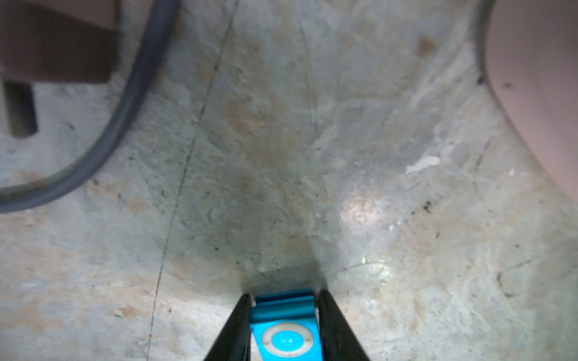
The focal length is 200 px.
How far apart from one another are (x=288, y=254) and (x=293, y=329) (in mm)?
29

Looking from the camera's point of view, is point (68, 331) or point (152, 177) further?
point (68, 331)

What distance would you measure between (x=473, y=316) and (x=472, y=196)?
6.8cm

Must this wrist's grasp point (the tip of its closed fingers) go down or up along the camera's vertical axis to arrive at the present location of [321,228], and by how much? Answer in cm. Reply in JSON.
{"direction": "up", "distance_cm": 3.4}

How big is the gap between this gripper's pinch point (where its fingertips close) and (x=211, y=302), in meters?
0.036

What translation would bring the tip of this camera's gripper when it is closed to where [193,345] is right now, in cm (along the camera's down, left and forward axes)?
(3.2, 5.0, 1.5)

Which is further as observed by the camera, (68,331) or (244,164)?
(68,331)

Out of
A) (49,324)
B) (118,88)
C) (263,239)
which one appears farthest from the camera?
(49,324)

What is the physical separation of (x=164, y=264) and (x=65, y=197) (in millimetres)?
43

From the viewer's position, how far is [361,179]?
0.073 meters

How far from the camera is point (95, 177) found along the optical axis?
7.2 centimetres

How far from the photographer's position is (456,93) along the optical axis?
0.061m

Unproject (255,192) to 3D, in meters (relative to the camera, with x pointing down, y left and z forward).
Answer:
(0.003, 0.011, 0.075)

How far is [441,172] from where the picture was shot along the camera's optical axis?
0.071m

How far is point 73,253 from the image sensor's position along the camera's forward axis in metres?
0.086

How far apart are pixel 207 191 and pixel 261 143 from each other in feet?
0.087

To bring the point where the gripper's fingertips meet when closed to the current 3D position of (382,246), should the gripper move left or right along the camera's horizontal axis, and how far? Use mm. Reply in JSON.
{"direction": "right", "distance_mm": 40}

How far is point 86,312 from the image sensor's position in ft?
0.329

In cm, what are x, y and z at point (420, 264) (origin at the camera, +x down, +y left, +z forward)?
(3.3, -5.9, 8.8)

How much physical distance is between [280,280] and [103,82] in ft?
0.293

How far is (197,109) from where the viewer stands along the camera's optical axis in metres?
0.064

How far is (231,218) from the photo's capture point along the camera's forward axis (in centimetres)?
7.9

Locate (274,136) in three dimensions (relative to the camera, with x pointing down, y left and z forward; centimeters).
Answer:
(-1.5, 0.4, 6.7)

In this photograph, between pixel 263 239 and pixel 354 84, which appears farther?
pixel 263 239

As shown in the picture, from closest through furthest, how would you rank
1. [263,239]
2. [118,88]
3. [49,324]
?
1. [118,88]
2. [263,239]
3. [49,324]

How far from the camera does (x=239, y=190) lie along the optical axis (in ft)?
0.245
